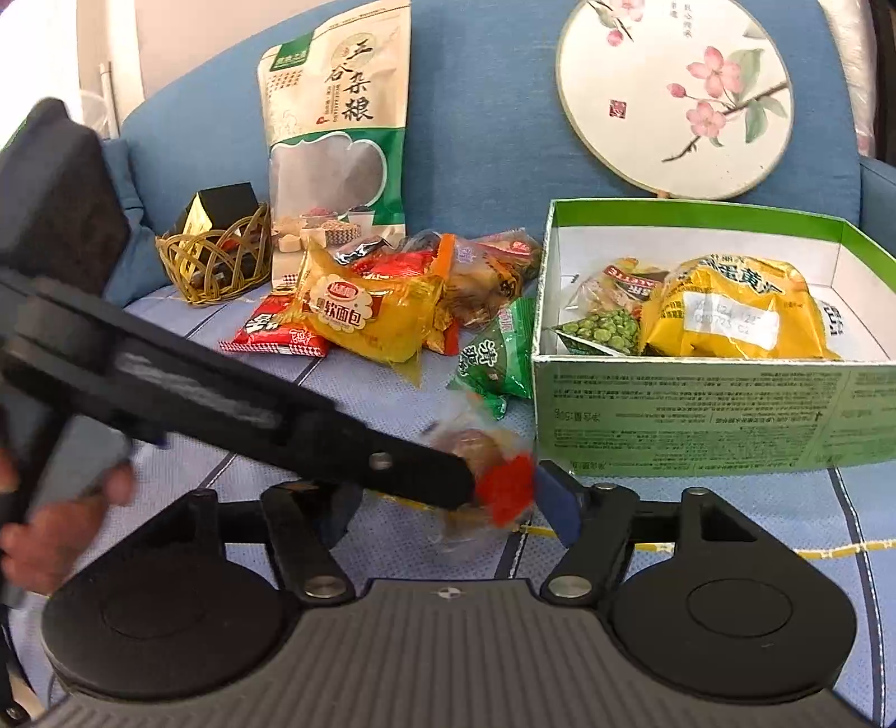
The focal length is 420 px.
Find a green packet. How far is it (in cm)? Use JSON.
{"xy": [495, 358], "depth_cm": 21.1}
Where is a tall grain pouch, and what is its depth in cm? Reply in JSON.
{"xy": [336, 140], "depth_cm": 32.4}
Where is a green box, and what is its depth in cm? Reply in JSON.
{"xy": [700, 414], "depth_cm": 14.3}
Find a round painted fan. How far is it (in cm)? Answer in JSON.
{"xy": [675, 95], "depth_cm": 24.4}
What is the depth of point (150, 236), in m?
0.50
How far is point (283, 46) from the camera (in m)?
0.33
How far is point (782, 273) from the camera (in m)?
0.15
